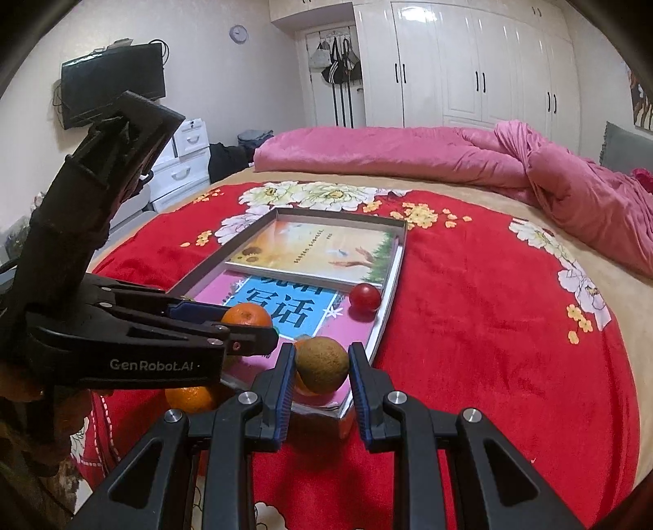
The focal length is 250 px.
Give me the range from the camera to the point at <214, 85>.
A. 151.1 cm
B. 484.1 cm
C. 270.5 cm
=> A
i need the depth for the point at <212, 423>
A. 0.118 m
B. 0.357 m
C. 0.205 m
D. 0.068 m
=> D
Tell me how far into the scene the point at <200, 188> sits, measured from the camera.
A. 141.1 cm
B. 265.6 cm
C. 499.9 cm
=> A
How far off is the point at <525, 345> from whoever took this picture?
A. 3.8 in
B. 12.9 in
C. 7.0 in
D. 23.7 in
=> C
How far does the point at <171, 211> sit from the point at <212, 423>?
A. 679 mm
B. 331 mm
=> A
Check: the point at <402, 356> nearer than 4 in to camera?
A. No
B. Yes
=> A
